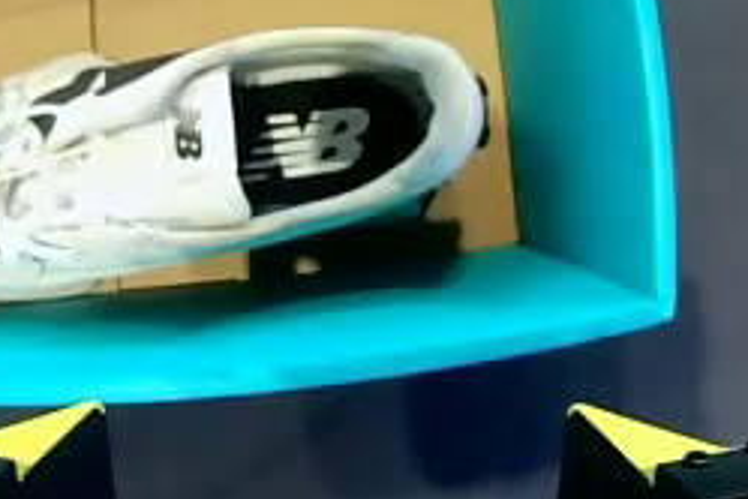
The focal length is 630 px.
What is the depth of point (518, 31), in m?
0.291
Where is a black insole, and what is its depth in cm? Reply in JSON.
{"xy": [319, 136], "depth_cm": 26.7}
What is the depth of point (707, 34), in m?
0.335
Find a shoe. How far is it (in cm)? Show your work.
Location: (67, 175)
Edges: (164, 57), (183, 260)
Apparent size = sqrt((183 - 164)**2 + (260 - 57)**2) = 204 px
Real size ~ 7.1 cm
Distance = focal length * real size / apparent size = 630 * 7.1 / 204 = 21.9 cm
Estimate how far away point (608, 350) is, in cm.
33.7
